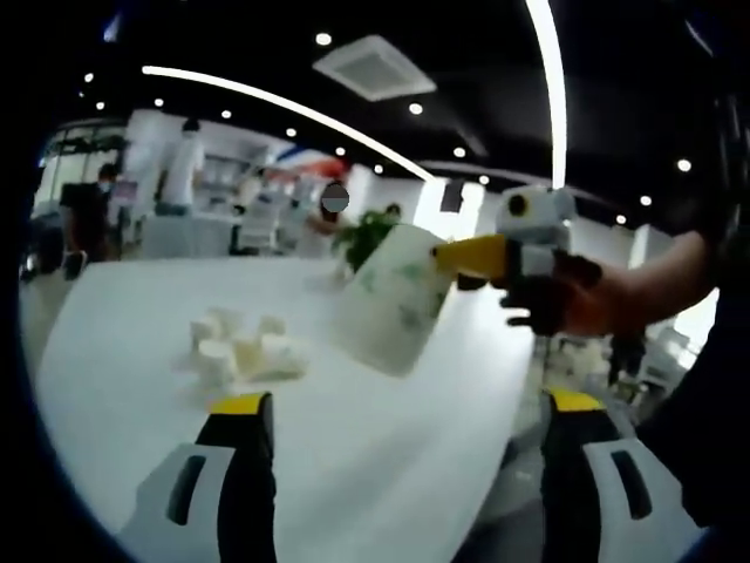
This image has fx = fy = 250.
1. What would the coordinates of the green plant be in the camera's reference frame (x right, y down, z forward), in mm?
(-134, -164, 823)
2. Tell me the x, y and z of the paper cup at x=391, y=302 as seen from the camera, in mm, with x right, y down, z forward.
(-5, 7, 140)
